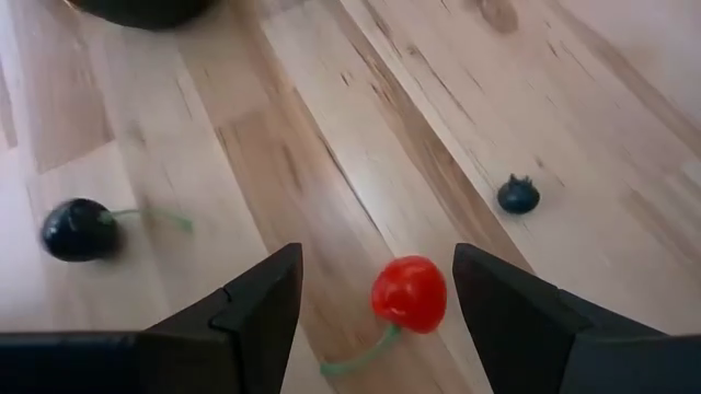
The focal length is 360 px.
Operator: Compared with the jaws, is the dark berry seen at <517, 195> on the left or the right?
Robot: right
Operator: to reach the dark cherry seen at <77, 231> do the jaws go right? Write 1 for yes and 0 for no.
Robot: 0
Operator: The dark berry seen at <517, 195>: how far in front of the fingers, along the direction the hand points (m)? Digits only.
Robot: 0.033
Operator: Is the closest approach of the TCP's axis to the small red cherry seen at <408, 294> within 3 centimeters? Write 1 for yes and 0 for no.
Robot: 1
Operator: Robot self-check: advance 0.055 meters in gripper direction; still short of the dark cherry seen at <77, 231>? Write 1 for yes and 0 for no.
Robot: 0
